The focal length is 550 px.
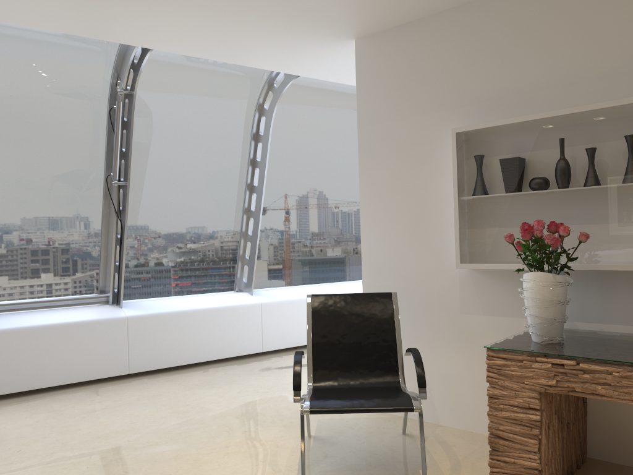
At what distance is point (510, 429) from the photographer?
2.75 metres

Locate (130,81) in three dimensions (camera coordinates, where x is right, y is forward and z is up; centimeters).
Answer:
(-180, 533, 152)

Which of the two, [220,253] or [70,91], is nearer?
[70,91]

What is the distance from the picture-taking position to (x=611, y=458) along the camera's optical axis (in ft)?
10.4

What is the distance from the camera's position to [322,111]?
22.1 ft

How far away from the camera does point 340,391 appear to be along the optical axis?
3.41 m

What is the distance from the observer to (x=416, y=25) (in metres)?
3.95

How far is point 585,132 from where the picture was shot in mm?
3064

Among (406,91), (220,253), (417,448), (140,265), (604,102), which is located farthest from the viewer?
(220,253)

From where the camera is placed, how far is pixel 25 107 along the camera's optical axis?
497cm

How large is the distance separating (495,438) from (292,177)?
14.9 ft

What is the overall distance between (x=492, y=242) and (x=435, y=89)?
1185 mm

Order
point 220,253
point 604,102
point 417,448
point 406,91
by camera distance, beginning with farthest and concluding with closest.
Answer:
point 220,253 → point 406,91 → point 417,448 → point 604,102

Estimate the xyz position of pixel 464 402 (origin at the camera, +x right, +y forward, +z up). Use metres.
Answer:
(1.01, 3.75, -1.13)

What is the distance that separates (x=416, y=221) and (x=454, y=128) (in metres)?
0.73

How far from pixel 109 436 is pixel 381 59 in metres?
3.38

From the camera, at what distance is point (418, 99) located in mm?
3957

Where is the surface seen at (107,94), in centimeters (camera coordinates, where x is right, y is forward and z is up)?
(-203, 532, 138)

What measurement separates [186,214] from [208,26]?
2610mm

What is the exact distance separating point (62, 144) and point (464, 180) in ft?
12.5

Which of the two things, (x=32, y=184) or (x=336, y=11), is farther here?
(x=32, y=184)

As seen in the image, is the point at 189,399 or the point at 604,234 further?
the point at 189,399

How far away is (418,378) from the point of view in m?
3.10
